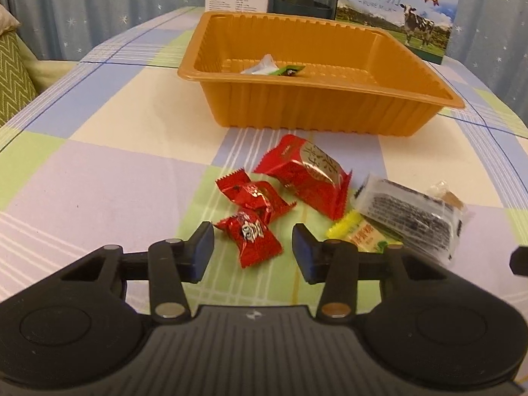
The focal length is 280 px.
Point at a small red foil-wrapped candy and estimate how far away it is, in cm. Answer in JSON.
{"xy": [250, 238], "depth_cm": 15.4}
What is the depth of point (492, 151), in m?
0.28
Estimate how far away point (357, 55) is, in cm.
38.0
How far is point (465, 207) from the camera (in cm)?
20.3
